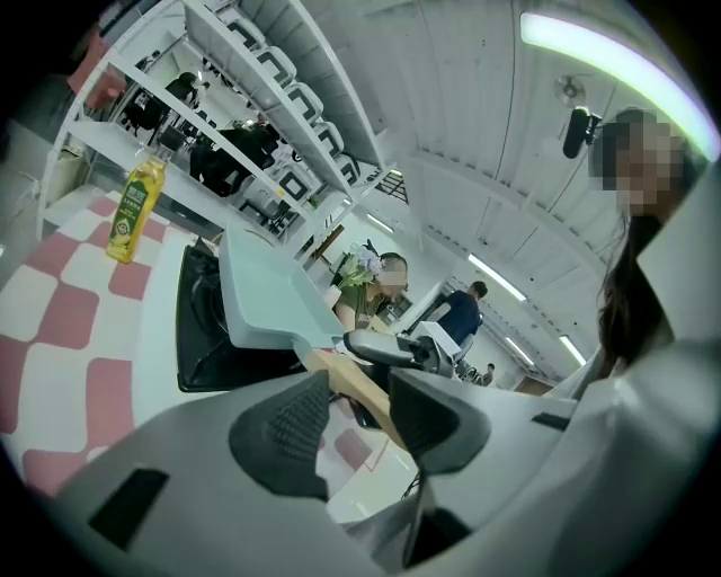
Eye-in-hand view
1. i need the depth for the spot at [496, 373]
It's 386 centimetres away.
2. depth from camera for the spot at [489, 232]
It's 233 centimetres away.
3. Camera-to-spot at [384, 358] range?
The spot at [384, 358] sits about 16 centimetres away.
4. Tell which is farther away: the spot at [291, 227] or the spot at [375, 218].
The spot at [375, 218], by depth.
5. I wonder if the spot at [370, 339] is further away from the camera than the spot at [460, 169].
No.
